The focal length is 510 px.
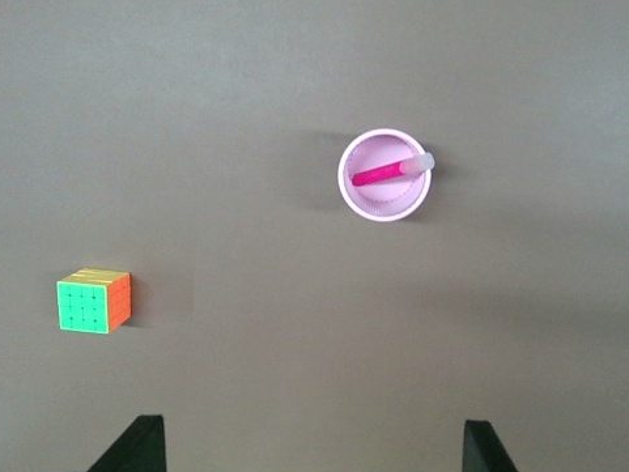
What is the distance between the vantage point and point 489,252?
0.596 metres

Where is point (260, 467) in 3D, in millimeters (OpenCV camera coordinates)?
(-74, 321, 693)

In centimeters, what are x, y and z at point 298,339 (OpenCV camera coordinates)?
(-1.9, 13.3, 64.7)

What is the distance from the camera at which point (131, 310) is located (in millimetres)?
665

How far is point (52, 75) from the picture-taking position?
614 millimetres

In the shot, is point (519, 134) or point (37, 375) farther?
point (37, 375)

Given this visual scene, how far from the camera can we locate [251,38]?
578mm

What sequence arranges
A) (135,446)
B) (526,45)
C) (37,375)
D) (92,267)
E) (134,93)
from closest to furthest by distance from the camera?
(135,446) < (526,45) < (134,93) < (92,267) < (37,375)

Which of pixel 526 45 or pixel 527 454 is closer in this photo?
pixel 526 45

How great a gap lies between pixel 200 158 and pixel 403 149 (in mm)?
239

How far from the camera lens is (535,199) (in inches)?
22.73

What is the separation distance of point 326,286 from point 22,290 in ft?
1.300

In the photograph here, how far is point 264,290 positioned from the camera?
639 mm

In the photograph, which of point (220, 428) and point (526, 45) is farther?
point (220, 428)

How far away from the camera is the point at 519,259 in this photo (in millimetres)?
593

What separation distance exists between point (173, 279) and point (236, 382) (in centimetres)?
15.9

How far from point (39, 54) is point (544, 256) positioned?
2.091ft

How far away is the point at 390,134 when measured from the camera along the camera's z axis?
1.606 feet

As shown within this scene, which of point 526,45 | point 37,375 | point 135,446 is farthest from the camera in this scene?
point 37,375

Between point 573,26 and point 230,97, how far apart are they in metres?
0.385

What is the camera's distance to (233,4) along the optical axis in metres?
0.573

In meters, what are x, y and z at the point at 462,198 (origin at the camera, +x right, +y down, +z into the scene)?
(0.174, -0.044, 0.587)

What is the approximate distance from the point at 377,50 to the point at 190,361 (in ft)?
1.479
